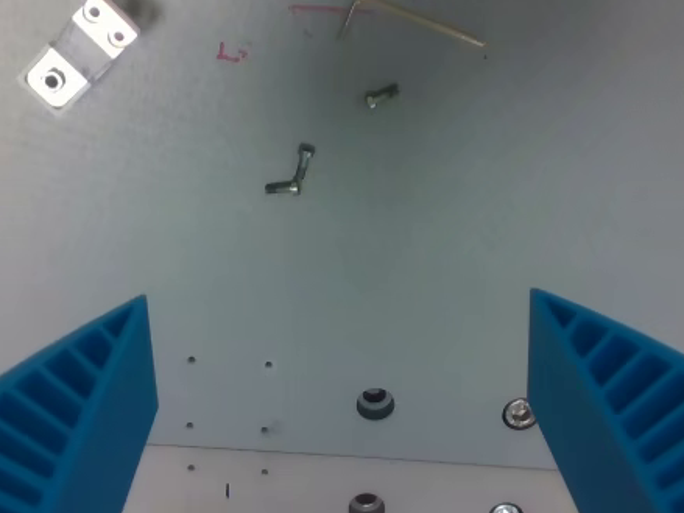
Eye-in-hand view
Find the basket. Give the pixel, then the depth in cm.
not in view
how far apart pixel (38,205) and the small bolt at pixel (380,95)
In cm, please. Digits only.
15.6
Locate the grey metal table and estimate the distance from the camera (cm).
(577,178), 41.5 cm
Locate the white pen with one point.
not in the image
is there a hex key here
(Y/N)
Y
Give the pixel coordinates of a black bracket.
no black bracket in this image
